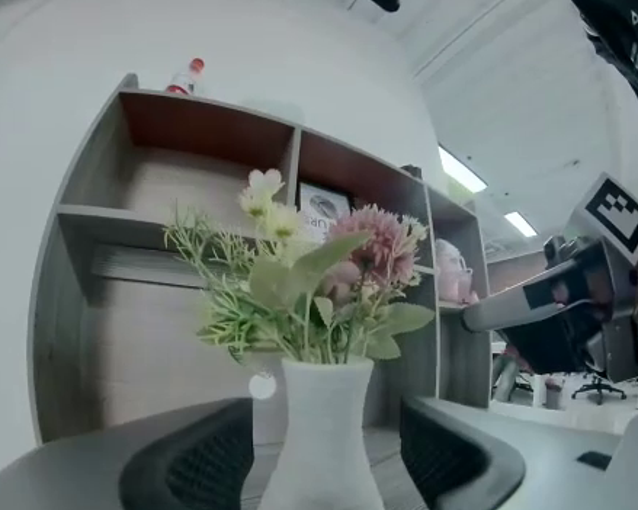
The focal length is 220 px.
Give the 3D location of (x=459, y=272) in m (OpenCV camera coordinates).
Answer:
(0.348, 0.034, 0.483)

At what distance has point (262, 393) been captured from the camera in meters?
0.325

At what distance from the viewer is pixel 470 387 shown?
0.455 m

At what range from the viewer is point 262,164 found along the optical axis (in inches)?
16.48

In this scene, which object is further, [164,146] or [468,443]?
[164,146]

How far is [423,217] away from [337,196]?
0.194 m

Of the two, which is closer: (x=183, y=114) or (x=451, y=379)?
(x=183, y=114)

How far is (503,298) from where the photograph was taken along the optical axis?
13.0cm

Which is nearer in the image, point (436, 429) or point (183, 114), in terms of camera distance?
point (436, 429)

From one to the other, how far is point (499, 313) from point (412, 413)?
0.109m

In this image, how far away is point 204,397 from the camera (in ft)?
0.941

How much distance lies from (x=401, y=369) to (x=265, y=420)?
1.001ft

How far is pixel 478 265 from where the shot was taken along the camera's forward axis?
559 millimetres

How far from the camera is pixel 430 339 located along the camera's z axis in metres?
0.381

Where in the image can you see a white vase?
(320, 507)

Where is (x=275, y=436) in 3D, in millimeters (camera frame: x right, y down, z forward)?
(-83, 314, 302)

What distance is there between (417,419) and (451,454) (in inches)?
0.99

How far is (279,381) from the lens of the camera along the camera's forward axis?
342 millimetres
